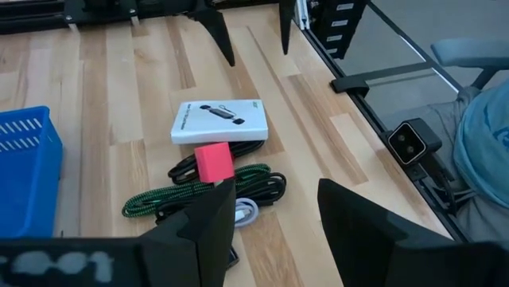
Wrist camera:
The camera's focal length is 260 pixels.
<question>How far left or right of the fingertips is the white box at pixel (211, 120)?</question>
<answer>2.7in left.</answer>
<question>Check whether the red plug at pixel (215, 160) sits less than 20in away from the jaw tips.</question>
<answer>Yes.</answer>
<question>distance camera the white box at pixel (211, 120)</question>
<answer>Approx. 12.9in.</answer>
